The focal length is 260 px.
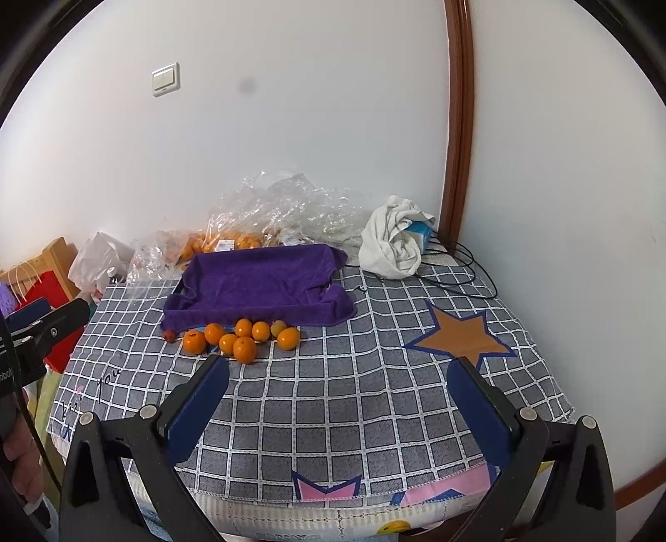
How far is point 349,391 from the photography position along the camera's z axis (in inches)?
12.78

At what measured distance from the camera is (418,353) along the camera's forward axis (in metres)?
0.373

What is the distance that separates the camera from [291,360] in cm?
37.1

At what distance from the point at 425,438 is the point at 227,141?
0.754m

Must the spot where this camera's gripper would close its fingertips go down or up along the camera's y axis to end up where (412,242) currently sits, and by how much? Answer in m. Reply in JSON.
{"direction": "up", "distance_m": 0.132}

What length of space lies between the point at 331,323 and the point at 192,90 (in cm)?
68.9

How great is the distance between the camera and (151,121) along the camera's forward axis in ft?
1.531

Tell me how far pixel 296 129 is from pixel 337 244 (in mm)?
324

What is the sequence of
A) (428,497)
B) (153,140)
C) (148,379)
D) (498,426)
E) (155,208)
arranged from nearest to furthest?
(498,426) → (428,497) → (148,379) → (153,140) → (155,208)

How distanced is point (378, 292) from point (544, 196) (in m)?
0.392

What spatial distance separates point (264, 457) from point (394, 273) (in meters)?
0.399

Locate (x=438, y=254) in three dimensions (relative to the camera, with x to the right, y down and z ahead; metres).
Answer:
(0.262, -0.079, 0.627)

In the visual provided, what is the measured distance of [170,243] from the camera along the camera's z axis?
57.0cm

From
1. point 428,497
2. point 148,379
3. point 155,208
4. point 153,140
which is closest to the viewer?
point 428,497

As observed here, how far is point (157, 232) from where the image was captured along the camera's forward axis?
1.837 ft

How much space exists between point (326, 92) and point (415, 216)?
0.390 metres

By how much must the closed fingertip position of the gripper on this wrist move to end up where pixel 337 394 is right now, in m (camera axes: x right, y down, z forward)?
(-0.002, 0.110, 0.192)

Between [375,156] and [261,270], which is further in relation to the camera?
[375,156]

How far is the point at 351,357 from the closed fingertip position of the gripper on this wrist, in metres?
0.259

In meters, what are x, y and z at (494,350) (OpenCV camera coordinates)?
(0.261, 0.110, 0.361)

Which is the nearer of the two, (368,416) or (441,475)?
(441,475)

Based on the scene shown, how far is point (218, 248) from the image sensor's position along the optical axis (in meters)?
0.615

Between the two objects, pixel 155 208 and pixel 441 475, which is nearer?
pixel 441 475

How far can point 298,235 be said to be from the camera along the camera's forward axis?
0.618 metres

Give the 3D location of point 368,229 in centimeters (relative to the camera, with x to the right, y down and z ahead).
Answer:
(7.0, -12.4, 57.1)

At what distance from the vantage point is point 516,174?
1.370 feet

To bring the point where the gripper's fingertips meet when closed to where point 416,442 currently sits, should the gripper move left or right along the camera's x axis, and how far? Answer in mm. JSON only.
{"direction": "right", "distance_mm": 95}
